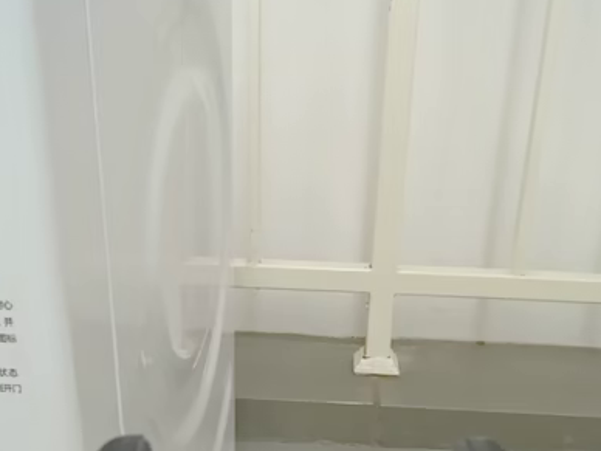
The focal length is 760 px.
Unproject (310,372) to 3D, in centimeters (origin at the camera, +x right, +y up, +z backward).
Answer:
(1.2, -24.2, -125.6)

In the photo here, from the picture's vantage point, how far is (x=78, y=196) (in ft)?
0.922

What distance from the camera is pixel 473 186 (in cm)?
132.5

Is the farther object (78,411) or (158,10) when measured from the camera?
(158,10)

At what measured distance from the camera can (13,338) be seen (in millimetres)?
269

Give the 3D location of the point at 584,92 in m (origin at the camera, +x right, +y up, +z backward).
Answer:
(0.439, 0.201, -1.277)

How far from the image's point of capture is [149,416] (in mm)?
376

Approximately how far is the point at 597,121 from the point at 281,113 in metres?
0.502

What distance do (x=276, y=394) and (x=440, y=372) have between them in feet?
0.955

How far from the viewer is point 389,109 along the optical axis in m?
1.176

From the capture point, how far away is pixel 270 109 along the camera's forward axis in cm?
131.1

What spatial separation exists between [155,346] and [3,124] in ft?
0.557

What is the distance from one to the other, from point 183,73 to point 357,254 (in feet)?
2.941

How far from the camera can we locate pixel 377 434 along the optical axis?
1.142m

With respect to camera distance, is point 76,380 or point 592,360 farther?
point 592,360

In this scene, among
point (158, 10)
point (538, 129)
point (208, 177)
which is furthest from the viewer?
point (538, 129)

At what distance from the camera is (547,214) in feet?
4.312

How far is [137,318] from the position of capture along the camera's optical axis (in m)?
0.355

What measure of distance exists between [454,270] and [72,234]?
103.7cm

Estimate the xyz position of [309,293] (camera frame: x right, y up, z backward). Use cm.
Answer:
(0.9, -12.0, -135.7)

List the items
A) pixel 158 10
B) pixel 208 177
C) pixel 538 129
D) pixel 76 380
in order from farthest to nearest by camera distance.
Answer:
pixel 538 129, pixel 208 177, pixel 158 10, pixel 76 380

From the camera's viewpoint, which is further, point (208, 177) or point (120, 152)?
point (208, 177)

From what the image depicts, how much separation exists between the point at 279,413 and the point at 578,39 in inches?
28.85
